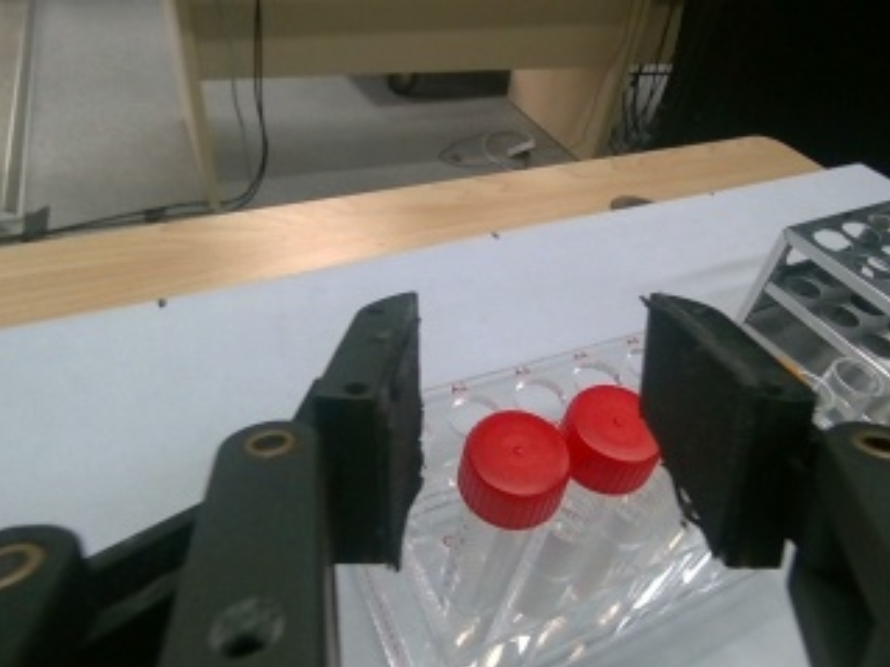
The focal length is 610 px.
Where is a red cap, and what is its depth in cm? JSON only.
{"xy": [514, 464], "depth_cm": 11.2}
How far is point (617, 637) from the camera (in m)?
0.22
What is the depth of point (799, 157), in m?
0.60
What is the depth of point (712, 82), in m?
1.37
